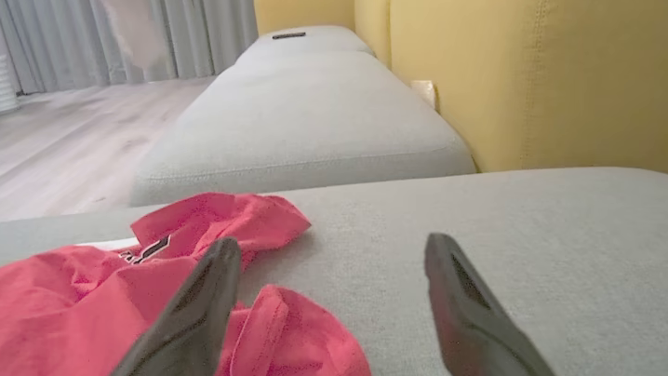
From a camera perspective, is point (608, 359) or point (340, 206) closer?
point (608, 359)

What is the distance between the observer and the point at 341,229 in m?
0.39

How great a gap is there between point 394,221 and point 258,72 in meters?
0.97

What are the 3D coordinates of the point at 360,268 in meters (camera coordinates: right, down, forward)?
(0.019, 0.058, 0.329)

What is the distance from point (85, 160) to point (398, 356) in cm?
205.1

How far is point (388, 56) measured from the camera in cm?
172.7

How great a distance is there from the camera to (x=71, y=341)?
0.22 m

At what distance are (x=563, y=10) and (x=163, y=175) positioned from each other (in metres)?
0.60

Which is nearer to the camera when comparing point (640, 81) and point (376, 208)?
point (376, 208)

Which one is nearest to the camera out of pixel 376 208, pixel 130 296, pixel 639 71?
pixel 130 296

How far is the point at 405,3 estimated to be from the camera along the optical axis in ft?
4.57

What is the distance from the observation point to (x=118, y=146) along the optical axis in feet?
6.95

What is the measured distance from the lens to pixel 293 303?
0.26 m

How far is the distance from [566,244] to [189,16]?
3886 millimetres

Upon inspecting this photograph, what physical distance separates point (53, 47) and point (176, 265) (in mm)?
4297

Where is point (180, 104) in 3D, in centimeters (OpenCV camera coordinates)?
(-96.9, -52.2, 289.8)

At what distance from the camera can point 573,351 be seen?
249mm

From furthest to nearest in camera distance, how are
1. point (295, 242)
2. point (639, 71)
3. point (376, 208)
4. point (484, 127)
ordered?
point (484, 127)
point (639, 71)
point (376, 208)
point (295, 242)

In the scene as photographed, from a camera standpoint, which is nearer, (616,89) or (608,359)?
(608,359)

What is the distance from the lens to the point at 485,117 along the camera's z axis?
0.74 meters

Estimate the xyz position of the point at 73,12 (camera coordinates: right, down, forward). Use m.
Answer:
(-2.062, -1.391, 3.644)

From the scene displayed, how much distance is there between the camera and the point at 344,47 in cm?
175.4

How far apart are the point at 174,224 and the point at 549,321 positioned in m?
0.25
